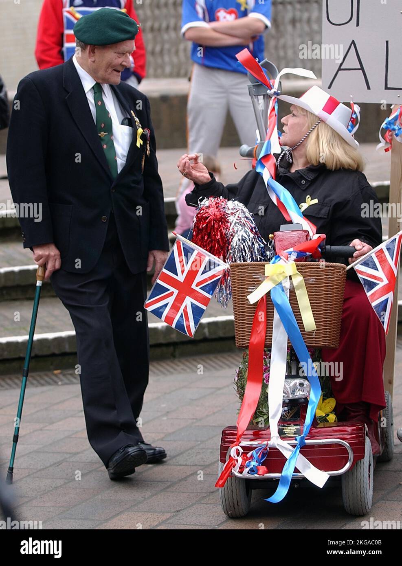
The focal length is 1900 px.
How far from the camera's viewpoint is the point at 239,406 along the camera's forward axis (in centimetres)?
1098

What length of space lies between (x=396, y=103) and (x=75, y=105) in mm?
1498

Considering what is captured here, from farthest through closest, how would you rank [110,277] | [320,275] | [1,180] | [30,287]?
[1,180]
[30,287]
[110,277]
[320,275]

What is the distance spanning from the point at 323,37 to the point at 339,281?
60.7 inches

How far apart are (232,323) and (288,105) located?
4636mm

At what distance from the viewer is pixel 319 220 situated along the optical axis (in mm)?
8156

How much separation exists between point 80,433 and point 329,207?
291 cm

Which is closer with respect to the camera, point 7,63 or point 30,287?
point 30,287

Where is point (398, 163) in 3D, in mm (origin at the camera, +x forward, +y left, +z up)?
(8977, -933, 566)

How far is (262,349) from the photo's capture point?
7652mm

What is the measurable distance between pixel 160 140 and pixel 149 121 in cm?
1067

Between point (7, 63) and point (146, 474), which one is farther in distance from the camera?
point (7, 63)

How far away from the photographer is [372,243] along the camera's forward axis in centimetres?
820

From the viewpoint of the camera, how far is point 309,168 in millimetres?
8352

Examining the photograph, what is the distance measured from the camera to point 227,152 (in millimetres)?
20172

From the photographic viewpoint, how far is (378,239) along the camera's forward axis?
327 inches

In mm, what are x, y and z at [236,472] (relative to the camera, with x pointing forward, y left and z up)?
(7465, -141, -746)

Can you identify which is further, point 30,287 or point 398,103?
point 30,287

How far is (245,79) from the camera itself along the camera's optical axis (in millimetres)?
13891

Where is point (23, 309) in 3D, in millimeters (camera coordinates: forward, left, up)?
(13555, 1266, -188)

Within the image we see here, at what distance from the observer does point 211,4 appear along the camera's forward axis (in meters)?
13.9

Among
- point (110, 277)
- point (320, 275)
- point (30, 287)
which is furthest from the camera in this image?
point (30, 287)
